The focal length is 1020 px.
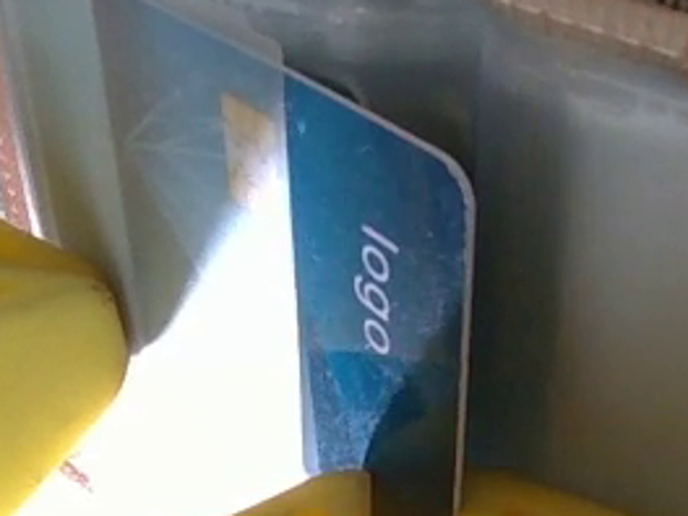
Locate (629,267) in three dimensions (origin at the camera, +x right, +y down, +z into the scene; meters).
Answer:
(0.022, 0.001, 0.076)

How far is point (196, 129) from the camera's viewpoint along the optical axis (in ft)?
0.341

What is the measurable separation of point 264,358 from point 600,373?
4.3 centimetres

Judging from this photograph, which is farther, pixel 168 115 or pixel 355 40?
pixel 168 115

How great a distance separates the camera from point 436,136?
0.269ft

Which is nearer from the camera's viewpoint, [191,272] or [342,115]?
[342,115]

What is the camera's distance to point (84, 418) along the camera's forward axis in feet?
0.411

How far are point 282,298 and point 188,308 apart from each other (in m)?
0.021

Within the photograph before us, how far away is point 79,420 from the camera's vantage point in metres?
0.124

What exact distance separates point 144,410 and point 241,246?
47 mm

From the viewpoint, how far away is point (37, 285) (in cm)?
12.1

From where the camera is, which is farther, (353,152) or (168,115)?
(168,115)

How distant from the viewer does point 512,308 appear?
3.41 inches

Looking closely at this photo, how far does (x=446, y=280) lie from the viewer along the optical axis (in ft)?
0.268

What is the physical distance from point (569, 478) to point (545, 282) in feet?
0.064

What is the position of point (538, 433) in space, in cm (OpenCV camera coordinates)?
(1.7, 1.5, 9.1)

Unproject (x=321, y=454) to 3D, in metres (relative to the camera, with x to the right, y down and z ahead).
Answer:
(-0.002, 0.020, 0.106)

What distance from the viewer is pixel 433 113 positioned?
8.2 centimetres

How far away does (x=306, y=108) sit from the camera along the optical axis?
87 mm
